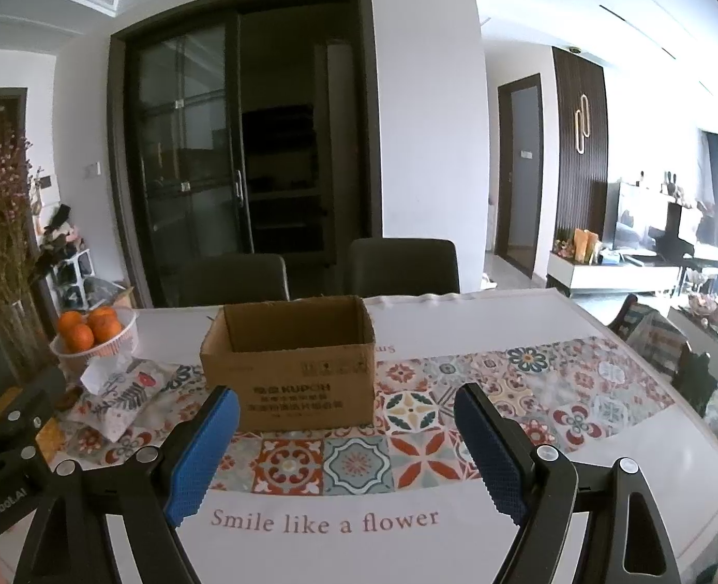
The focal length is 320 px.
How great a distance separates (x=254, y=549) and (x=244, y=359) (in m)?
0.239

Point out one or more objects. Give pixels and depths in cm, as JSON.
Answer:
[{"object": "table", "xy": [452, 541], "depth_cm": 26.8}]

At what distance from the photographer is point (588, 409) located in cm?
42.8

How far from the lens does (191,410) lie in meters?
0.470

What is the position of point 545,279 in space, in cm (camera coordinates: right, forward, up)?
(180.5, 271.2, 13.4)

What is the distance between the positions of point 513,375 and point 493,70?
3.899 metres

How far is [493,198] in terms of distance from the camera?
11.577 feet

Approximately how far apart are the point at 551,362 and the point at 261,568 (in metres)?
0.621

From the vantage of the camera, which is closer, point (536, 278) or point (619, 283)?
point (619, 283)

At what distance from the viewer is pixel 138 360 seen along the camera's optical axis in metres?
0.494

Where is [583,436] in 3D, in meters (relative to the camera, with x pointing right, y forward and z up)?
(0.362, 0.377, -0.225)

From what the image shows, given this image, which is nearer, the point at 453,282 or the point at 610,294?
the point at 453,282

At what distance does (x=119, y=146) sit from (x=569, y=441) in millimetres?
2276

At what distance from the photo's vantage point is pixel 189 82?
1.333 m

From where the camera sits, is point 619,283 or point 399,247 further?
point 619,283

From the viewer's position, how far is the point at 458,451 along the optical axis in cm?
39.6

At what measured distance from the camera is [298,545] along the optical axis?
27.0cm

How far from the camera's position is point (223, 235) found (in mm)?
1715
